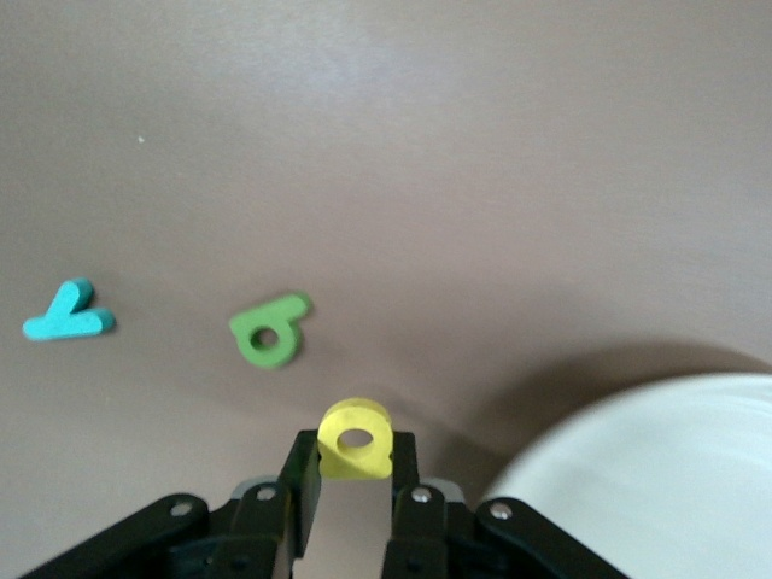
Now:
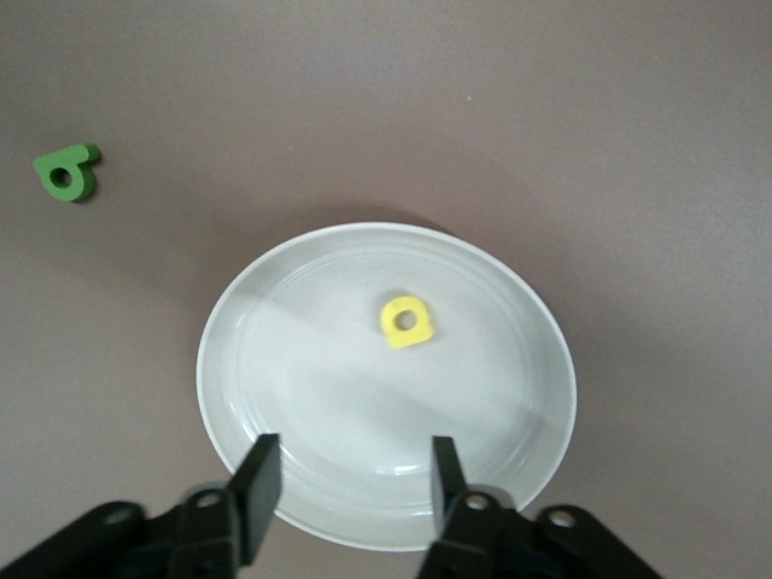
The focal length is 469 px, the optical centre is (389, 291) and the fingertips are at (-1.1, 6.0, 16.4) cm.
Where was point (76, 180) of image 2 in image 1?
[283, 340]
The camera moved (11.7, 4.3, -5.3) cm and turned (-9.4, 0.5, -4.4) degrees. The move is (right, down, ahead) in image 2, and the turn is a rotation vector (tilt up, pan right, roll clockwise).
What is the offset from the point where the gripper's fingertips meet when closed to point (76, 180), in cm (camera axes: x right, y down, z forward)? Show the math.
In image 1: (283, 340)
Lens distortion: small
Without the rotation = (283, 340) rotated by (9.4, -0.5, 4.4) degrees = (278, 255)
Shift in x = 278 − 76 = 202 px
Pixels from centre = 278 − 389 = -111 px
Depth = (focal length × move right − pixels from centre × move ahead) ÷ shift = (469 × 11.7 − (-111) × (-5.3)) ÷ 202 = (5487.3 − 588.3) ÷ 202 = 4899 ÷ 202 = 24.3 cm
Right of the camera ≈ -16.5 cm
Down from the camera ≈ -5.8 cm
Offset = (right, down, depth) − fingertips = (-16.5, -5.8, 24.3) − (-1.1, 6.0, 16.4) = (-15.4, -11.8, 7.9) cm
Would closing now pinch that exact spot? no
